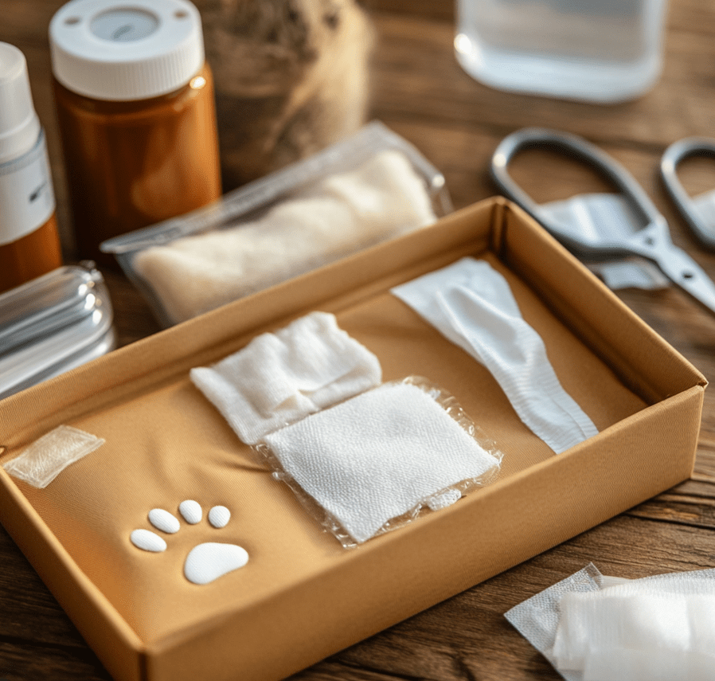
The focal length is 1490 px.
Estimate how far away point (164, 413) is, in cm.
41.5
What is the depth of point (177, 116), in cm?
44.9
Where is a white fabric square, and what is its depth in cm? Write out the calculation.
Position in the image: (378, 456)
Opposite edges: (281, 463), (493, 456)
Size in pixels = sqrt((493 - 281)^2 + (463 - 456)^2) = 212 px
Actual size ≈ 5.6 cm
Depth = focal length * actual size / size in pixels = 1490 * 5.6 / 212 = 39.4 cm
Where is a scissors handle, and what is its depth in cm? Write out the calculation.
Position in the image: (571, 151)
Opposite edges: (494, 151), (662, 217)
Size in pixels = sqrt((662 - 494)^2 + (217 - 151)^2) = 180 px
Actual size ≈ 6.2 cm
Depth = focal length * actual size / size in pixels = 1490 * 6.2 / 180 = 51.3 cm
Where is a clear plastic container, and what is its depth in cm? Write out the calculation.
Position in the image: (279, 226)
Opposite edges: (134, 283), (432, 166)
Size in pixels = sqrt((432 - 134)^2 + (283 - 166)^2) = 320 px
Actual size ≈ 10.2 cm
Depth = focal length * actual size / size in pixels = 1490 * 10.2 / 320 = 47.5 cm
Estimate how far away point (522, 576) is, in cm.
39.6
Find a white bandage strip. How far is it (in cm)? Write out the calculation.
Position in the image: (500, 346)
Opposite edges: (436, 271), (581, 441)
Size in pixels = sqrt((581 - 436)^2 + (441 - 271)^2) = 223 px
Actual size ≈ 6.5 cm
Depth = focal length * actual size / size in pixels = 1490 * 6.5 / 223 = 43.4 cm
